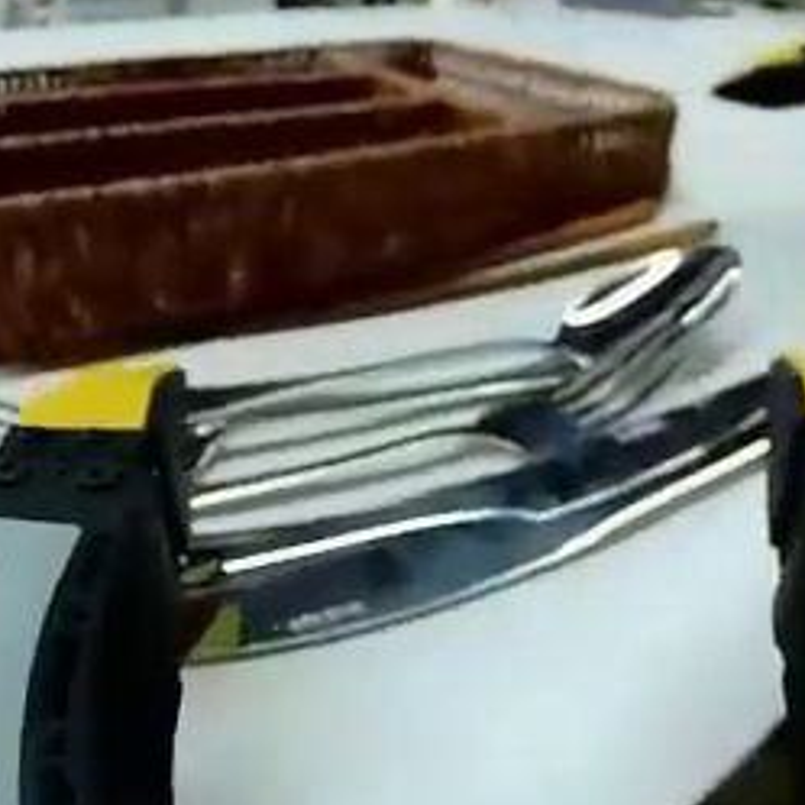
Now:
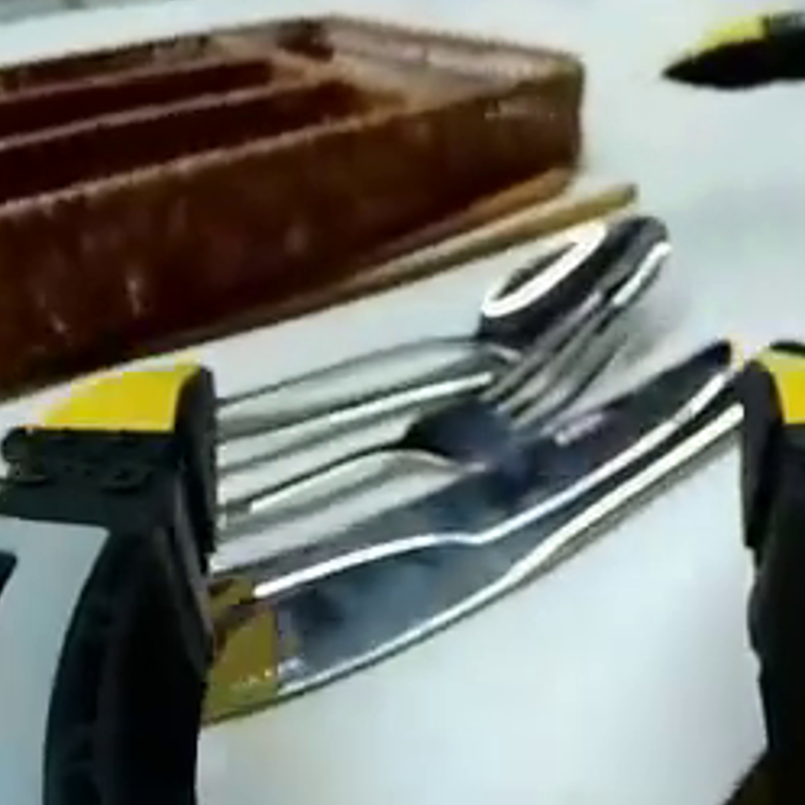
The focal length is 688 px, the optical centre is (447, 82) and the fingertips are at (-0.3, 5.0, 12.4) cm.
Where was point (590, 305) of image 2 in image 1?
[660, 321]
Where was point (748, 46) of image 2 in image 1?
[785, 69]
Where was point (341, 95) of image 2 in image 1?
[442, 114]
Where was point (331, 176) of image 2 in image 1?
[431, 187]
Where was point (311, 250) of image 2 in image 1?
[408, 254]
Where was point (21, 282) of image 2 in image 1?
[131, 257]
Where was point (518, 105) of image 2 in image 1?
[612, 136]
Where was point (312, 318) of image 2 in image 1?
[403, 314]
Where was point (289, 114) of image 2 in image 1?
[389, 128]
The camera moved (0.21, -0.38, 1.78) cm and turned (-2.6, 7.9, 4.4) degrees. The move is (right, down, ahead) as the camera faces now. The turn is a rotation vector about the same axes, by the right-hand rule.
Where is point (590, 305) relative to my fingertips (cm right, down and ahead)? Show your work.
In image 1: (660, 321)
Lens distortion: too large to triangulate
Depth ≈ 17.6 cm
Right of the camera ≈ 3.8 cm
Down from the camera ≈ 6.0 cm
From the fingertips = (right, down, depth) - fingertips = (3.8, 6.0, 17.6) - (-0.3, 5.0, 12.4) = (4.1, 1.0, 5.2) cm
Would the fingertips close on that exact spot? no
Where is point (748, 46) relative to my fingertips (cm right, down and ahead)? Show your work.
In image 1: (785, 69)
Lens distortion: too large to triangulate
Depth ≈ 26.6 cm
Right of the camera ≈ 12.5 cm
Down from the camera ≈ -1.5 cm
From the fingertips = (right, down, depth) - fingertips = (12.5, -1.5, 26.6) - (-0.3, 5.0, 12.4) = (12.8, -6.5, 14.2) cm
Would the fingertips close on that exact spot? no
